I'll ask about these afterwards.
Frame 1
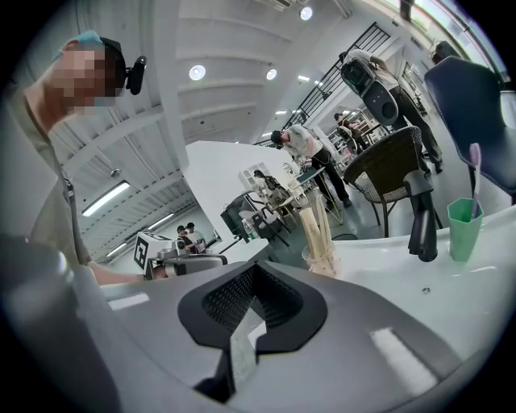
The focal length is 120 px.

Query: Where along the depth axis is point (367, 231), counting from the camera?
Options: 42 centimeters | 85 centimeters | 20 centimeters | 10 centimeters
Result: 85 centimeters
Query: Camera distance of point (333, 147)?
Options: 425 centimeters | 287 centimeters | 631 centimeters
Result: 425 centimeters
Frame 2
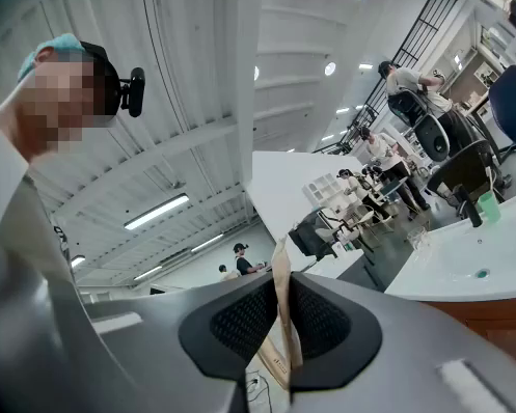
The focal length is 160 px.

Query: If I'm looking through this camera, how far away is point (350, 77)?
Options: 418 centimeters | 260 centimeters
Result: 418 centimeters
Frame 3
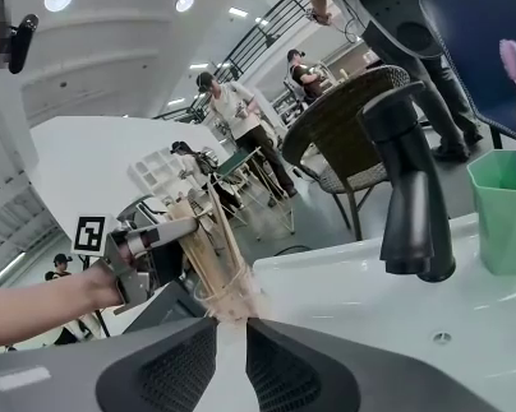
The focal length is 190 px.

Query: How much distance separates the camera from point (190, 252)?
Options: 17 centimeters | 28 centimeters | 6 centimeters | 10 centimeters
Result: 28 centimeters
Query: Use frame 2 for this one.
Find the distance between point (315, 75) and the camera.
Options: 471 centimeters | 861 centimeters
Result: 471 centimeters
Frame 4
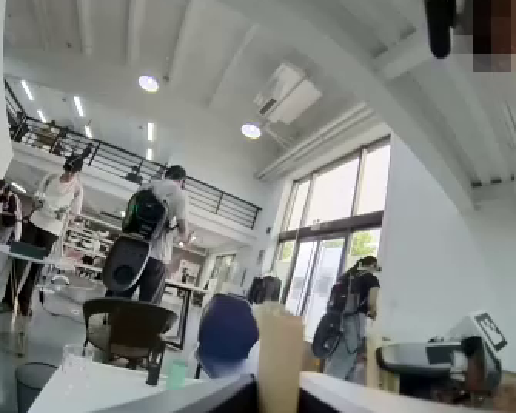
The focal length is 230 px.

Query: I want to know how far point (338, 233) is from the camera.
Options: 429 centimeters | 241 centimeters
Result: 429 centimeters
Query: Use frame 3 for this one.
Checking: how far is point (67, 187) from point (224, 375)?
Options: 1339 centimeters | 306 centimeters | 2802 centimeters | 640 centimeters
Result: 306 centimeters
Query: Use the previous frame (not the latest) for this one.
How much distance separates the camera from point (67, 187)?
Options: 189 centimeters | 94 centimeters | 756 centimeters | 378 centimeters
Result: 189 centimeters
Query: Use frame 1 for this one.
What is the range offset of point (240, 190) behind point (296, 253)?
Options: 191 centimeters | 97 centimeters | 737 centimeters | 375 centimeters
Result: 191 centimeters
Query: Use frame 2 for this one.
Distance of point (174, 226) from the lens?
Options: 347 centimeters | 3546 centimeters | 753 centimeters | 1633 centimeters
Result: 347 centimeters
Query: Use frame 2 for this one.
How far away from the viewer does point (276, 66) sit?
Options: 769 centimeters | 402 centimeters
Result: 402 centimeters
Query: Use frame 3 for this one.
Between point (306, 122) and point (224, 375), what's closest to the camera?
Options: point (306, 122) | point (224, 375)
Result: point (224, 375)
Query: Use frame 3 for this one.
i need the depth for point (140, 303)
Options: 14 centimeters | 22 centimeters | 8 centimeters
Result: 22 centimeters
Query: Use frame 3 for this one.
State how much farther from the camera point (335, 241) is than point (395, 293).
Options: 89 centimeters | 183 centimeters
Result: 89 centimeters
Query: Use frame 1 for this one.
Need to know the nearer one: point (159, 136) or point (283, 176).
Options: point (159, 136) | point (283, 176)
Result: point (159, 136)
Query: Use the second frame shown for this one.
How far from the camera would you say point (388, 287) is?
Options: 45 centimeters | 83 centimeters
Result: 45 centimeters
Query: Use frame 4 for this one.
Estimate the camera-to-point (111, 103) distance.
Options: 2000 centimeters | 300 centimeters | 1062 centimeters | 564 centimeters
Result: 564 centimeters
